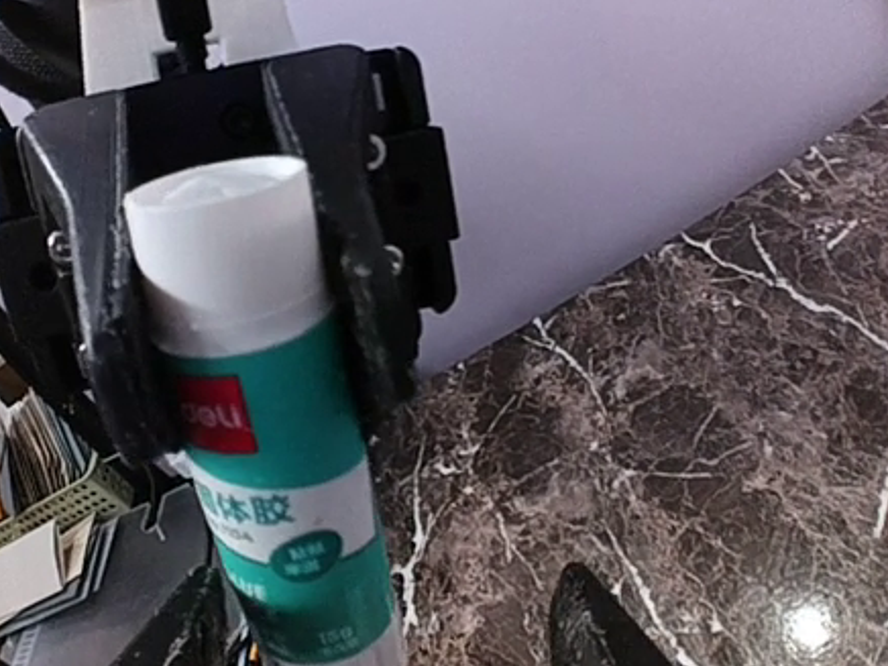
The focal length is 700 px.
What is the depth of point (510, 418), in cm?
55.8
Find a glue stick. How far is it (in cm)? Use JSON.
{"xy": [223, 233], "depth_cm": 6.8}
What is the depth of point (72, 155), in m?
0.103
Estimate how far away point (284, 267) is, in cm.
7.2
